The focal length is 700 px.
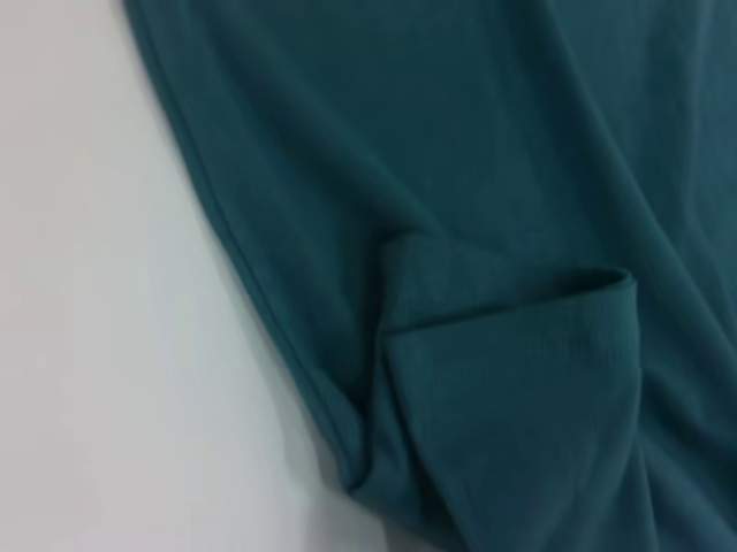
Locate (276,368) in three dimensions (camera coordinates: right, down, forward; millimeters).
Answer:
(-22, 24, 187)

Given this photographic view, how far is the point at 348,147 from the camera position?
205 millimetres

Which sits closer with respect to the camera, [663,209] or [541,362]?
[541,362]

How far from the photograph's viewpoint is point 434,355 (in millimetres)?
196

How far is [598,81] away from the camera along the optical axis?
11.36 inches

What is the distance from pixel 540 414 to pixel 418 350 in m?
0.041

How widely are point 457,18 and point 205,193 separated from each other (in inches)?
4.84

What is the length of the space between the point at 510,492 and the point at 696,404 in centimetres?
9.5

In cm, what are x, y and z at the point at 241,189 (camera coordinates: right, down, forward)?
(-3.2, -2.5, 19.0)

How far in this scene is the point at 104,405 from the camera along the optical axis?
16.3 centimetres

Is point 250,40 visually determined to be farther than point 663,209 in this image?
No

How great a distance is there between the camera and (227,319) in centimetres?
18.4

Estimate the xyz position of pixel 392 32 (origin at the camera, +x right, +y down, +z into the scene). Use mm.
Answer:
(10, -83, 235)

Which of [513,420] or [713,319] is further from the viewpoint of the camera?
[713,319]

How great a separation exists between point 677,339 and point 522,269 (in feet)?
0.223

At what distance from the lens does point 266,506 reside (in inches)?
6.96

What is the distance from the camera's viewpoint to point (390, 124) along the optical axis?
0.738ft

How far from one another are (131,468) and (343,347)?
0.062 meters

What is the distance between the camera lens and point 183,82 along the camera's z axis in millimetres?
190

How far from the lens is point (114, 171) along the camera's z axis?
178mm

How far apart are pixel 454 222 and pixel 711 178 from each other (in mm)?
152
